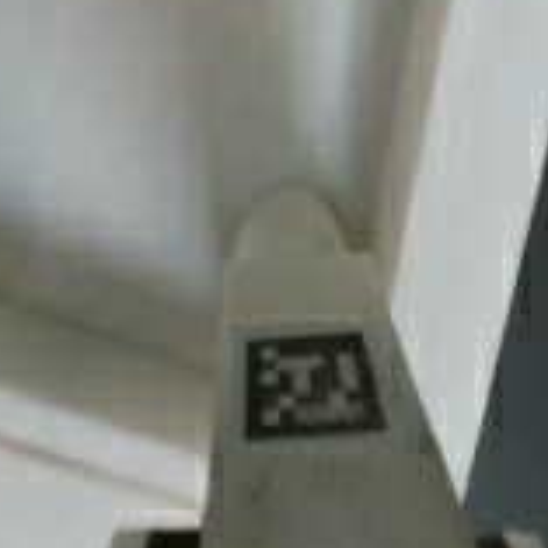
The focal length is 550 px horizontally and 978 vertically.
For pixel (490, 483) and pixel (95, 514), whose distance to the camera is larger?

Pixel (490, 483)

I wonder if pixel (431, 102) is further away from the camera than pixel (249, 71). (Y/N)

N

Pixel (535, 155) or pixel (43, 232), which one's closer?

Pixel (535, 155)

